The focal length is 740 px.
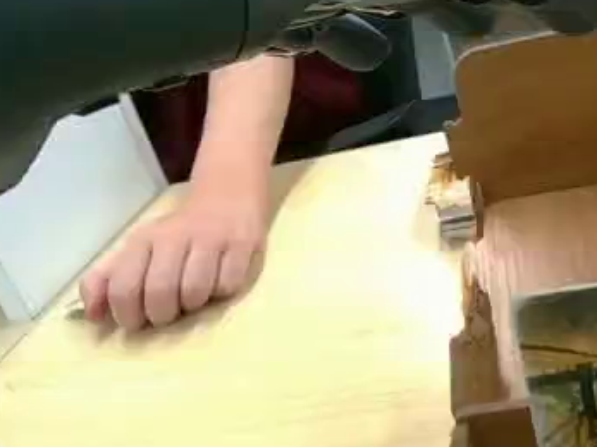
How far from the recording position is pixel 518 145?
260mm

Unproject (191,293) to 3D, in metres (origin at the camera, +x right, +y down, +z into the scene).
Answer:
(-0.056, 0.038, 0.437)

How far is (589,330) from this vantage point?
150mm

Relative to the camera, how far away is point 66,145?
54.2 cm

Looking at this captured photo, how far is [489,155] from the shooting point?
26.5cm

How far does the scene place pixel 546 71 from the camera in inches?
9.61

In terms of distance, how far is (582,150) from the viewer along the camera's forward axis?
0.837 ft

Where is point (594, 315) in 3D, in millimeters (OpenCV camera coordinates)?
(62, 20, 148)

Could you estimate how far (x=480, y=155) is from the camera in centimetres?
26.6

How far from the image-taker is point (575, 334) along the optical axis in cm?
15.2

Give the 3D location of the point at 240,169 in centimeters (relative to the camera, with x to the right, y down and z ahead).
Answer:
(-3.6, -3.7, 52.1)

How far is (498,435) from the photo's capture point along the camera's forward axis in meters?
0.176
